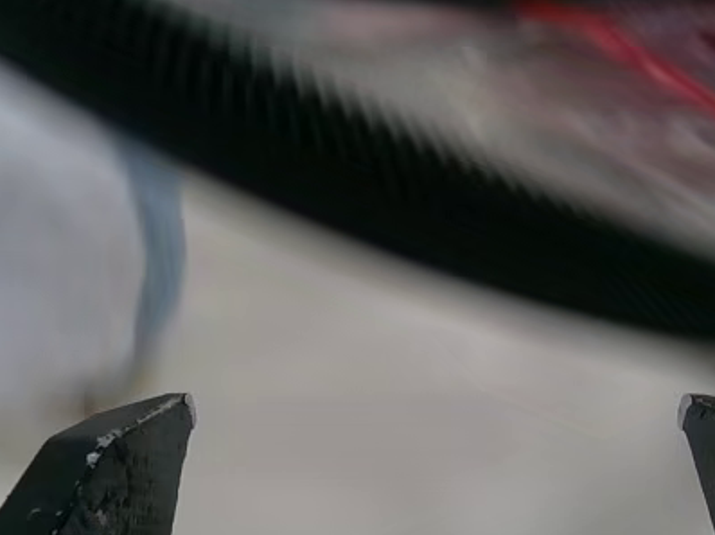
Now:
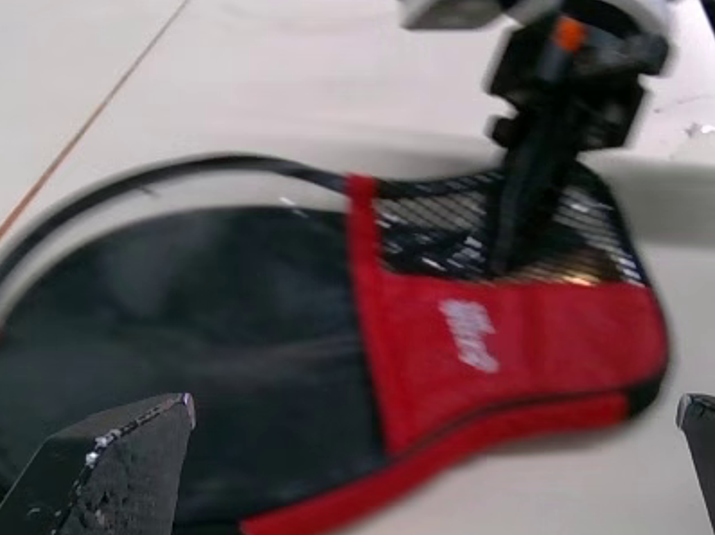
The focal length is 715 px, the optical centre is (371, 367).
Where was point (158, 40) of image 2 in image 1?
out of view
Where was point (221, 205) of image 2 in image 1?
out of view
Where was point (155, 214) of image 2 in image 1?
out of view
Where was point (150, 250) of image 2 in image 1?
out of view
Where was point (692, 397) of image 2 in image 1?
on the gripper
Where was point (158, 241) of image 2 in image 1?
out of view
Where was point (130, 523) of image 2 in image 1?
on the gripper
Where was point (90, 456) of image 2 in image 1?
on the gripper
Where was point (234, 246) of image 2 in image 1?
out of view
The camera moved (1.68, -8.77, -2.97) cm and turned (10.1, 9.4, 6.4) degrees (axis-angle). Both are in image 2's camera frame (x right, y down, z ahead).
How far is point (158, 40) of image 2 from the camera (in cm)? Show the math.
Same point in image 1: out of view, so can't triangulate
Depth ≈ 46.9 cm
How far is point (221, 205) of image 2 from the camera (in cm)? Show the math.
Same point in image 1: out of view, so can't triangulate
Depth ≈ 33.9 cm
